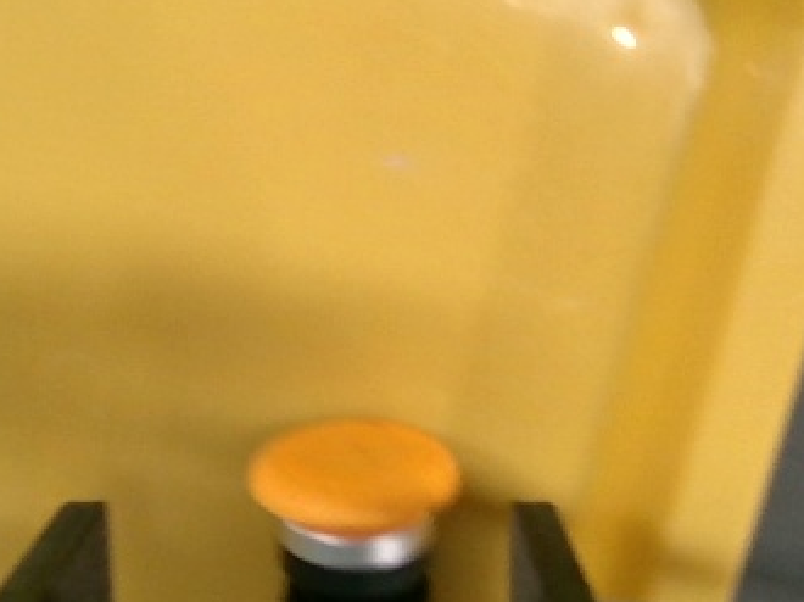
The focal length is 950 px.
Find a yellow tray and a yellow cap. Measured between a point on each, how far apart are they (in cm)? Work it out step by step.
Yellow tray: pixel (113, 62), depth ≈ 19.2 cm
Yellow cap: pixel (339, 476), depth ≈ 16.7 cm
Difference in the image plane ≈ 9.0 cm
Depth difference = 19.2 - 16.7 = 2.5 cm
Total distance = √(difference in the image plane² + depth difference²) = √(9.0² + 2.5²) = 9.3 cm
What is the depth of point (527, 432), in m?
0.19
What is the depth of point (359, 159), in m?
0.19
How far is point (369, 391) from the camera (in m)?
0.19
